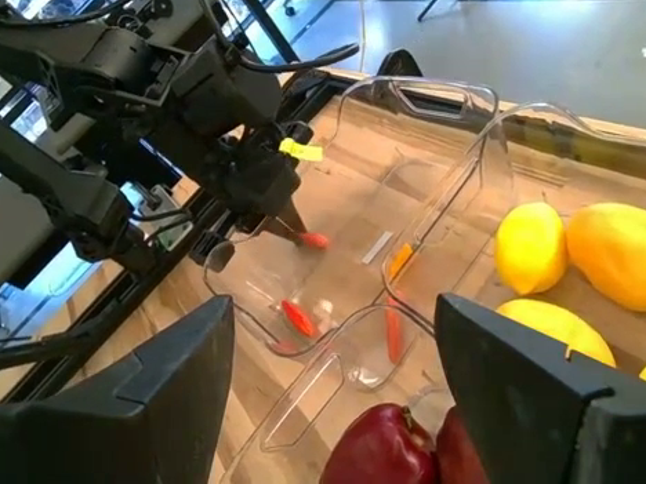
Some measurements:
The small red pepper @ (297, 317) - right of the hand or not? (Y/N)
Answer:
N
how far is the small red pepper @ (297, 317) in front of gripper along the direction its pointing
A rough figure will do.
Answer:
30 cm
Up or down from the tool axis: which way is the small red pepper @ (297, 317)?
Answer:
down
